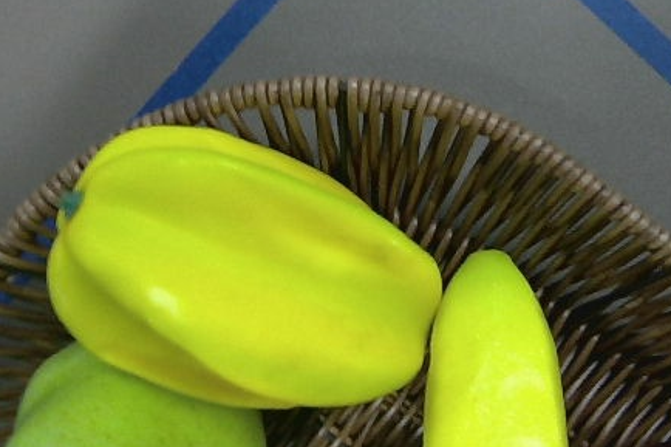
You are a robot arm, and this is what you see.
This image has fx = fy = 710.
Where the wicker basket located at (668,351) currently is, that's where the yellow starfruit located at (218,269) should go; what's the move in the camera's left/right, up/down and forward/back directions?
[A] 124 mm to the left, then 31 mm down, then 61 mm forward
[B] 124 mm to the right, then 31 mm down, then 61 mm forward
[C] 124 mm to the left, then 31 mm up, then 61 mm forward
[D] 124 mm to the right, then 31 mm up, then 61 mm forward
B
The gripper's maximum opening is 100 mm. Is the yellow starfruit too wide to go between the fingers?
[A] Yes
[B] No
B
